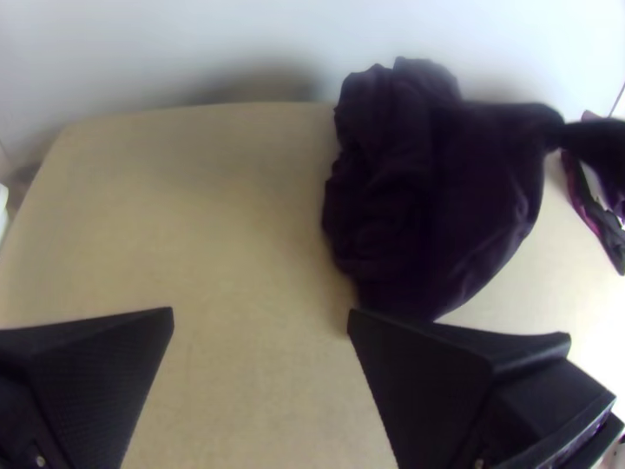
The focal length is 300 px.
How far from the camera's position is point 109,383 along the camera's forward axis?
0.056 meters

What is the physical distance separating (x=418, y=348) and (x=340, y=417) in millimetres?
188

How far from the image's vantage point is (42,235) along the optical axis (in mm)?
260

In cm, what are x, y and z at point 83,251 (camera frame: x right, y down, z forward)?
(-24.9, 1.8, 26.0)

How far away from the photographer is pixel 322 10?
1.332ft

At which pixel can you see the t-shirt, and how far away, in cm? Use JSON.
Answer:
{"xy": [437, 192], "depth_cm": 26.7}

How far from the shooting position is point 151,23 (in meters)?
0.361

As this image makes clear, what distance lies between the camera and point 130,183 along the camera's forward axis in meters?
0.319

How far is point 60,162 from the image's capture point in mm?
330

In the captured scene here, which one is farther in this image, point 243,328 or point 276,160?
point 276,160

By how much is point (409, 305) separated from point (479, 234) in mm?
89

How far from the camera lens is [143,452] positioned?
0.168 m

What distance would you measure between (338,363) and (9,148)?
89.7 cm

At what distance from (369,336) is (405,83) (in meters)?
0.338

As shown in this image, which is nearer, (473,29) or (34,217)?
(34,217)

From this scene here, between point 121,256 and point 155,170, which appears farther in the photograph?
point 155,170

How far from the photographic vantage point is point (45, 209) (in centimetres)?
28.0

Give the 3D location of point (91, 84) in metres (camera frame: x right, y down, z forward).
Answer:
(-0.420, -0.307, 0.418)
